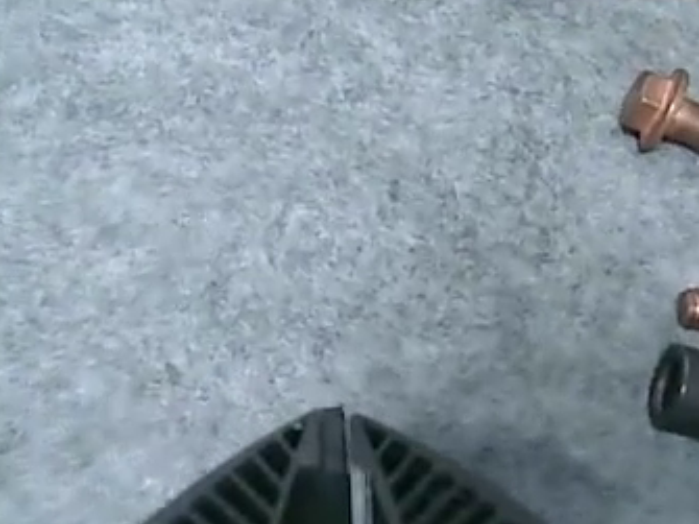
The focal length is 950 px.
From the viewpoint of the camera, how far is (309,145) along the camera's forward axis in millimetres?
159

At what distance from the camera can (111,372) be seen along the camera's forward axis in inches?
5.52

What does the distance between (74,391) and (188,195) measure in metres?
0.035

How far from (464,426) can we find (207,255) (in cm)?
4.9

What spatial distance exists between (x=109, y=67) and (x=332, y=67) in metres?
0.037

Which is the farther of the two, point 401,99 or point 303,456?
point 401,99

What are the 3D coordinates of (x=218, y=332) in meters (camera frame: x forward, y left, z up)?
(0.146, 0.020, -0.011)

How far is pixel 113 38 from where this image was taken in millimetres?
157

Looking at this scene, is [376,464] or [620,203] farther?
[620,203]

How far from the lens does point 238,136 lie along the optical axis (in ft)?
0.513

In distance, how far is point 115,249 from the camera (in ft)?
0.478

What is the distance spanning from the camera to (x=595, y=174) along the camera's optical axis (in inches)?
6.78

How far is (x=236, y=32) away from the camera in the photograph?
162 mm

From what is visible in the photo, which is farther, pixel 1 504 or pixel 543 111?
pixel 543 111

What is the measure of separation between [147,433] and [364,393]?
0.033 metres

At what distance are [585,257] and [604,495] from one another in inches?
1.62

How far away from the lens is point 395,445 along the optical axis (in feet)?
0.382

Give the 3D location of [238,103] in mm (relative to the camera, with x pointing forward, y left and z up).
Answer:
(158, 18, 26)

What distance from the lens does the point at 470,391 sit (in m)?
0.153

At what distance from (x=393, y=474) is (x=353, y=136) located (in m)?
0.068

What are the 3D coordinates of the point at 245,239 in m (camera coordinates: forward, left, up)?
(0.151, 0.017, 0.004)
